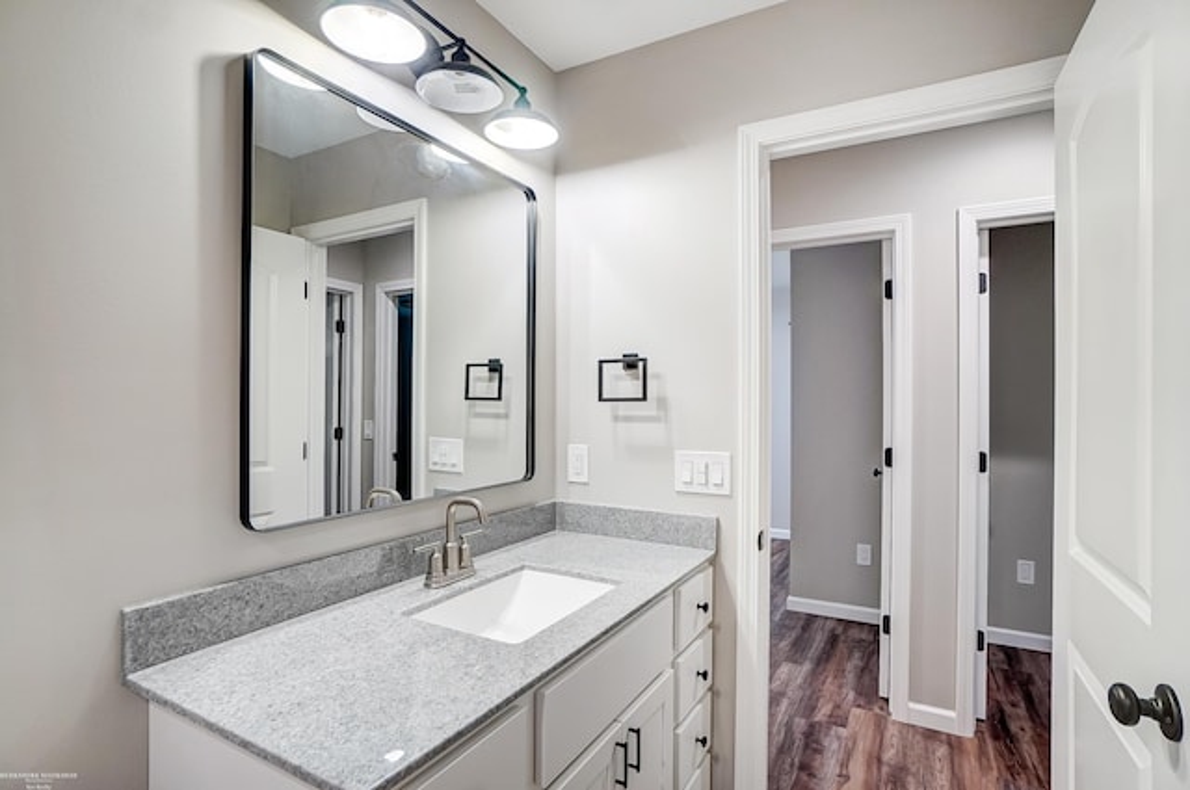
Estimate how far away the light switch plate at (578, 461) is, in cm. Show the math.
Edge pixels: (578, 443), (578, 484)
Physical span ≈ 13.9 cm
Apparent span = 484 − 443 = 41 px
Focal length ≈ 590 px
Distance from the camera = focal length × physical span ÷ apparent span = 590 × 13.9 ÷ 41 = 200.0 cm
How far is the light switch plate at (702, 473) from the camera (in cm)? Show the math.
Edge pixels: (674, 473), (731, 473)
Physical span ≈ 17.3 cm
Apparent span = 731 − 674 = 57 px
Distance from the camera = focal length × physical span ÷ apparent span = 590 × 17.3 ÷ 57 = 179.1 cm
